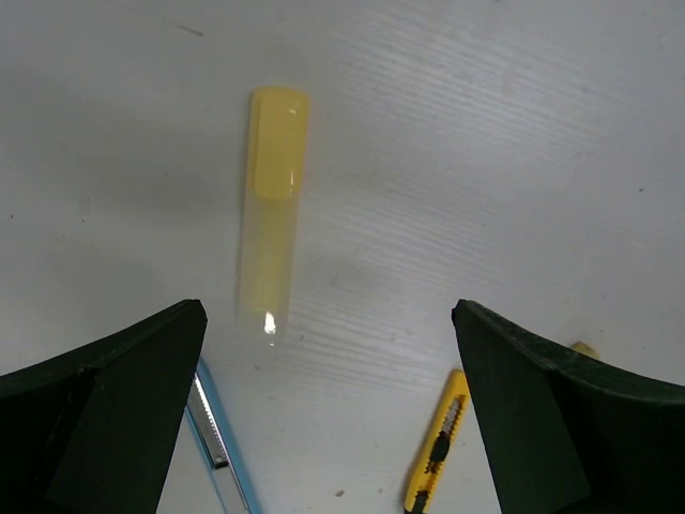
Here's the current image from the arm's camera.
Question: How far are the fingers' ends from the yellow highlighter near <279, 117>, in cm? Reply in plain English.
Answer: Around 8.1 cm to the yellow highlighter near <279, 117>.

